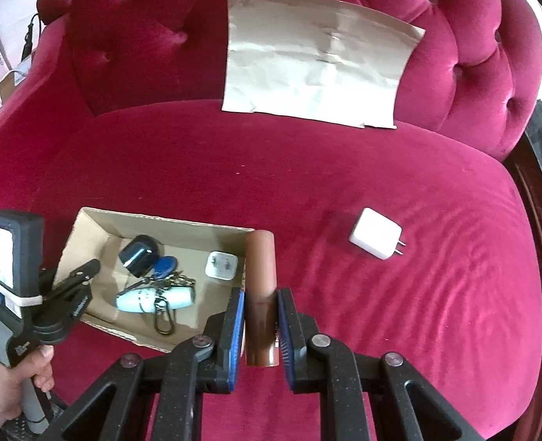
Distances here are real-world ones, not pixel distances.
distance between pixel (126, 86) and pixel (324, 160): 17.1in
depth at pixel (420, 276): 10.0in
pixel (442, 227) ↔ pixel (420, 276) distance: 3.5in
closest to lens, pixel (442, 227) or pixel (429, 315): Pixel (429, 315)
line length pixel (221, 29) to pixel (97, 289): 17.3in
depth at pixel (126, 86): 15.2in
